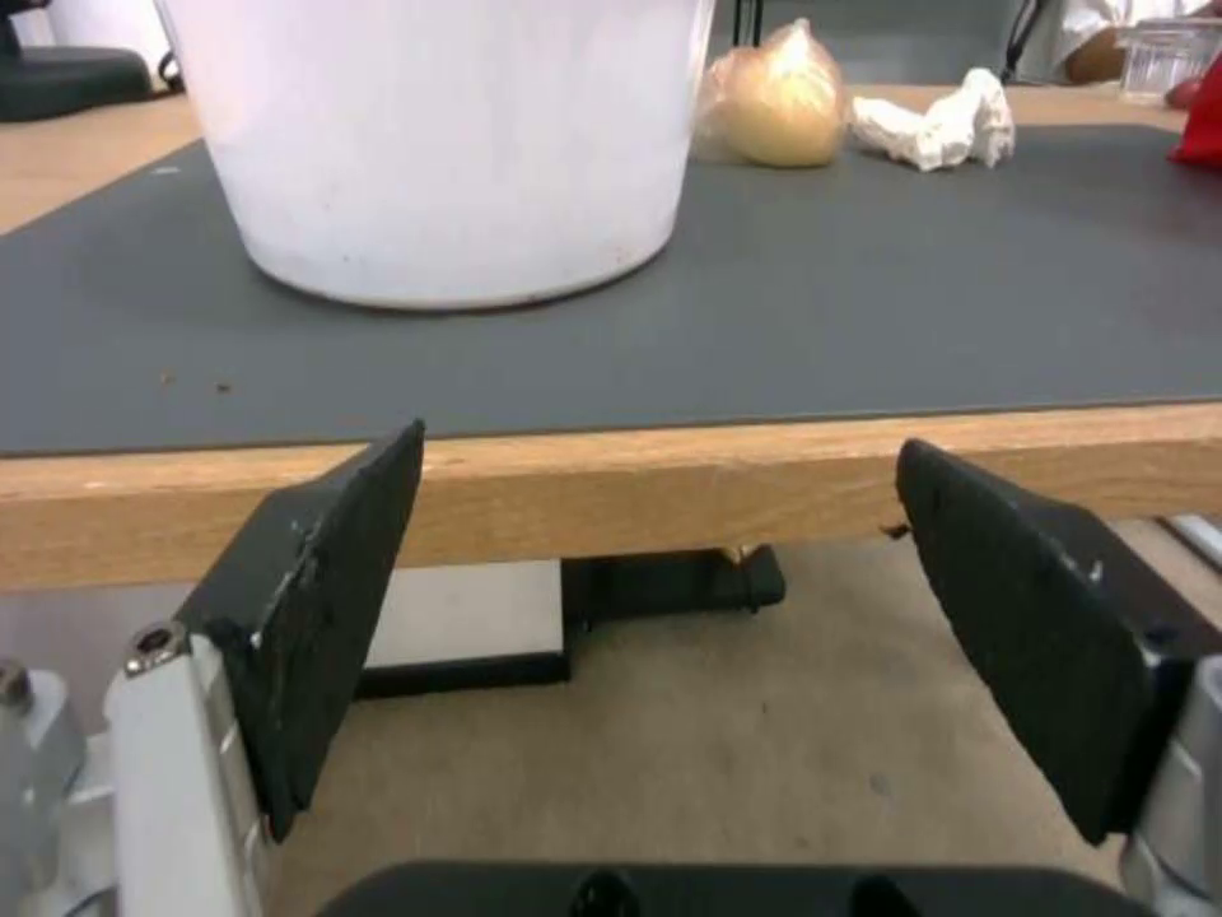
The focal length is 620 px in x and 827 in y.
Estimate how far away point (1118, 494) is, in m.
0.182
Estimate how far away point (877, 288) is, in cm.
24.8
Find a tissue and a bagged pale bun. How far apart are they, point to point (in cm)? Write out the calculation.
Tissue: pixel (965, 125), depth ≈ 39.6 cm
Bagged pale bun: pixel (778, 116), depth ≈ 37.1 cm
Gap across the image ≈ 12.9 cm
Depth gap = 39.6 − 37.1 = 2.5 cm
Straight-line distance = √(gap across the image² + depth gap²) = √(12.9² + 2.5²) = 13.1 cm
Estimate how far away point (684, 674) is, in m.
1.121
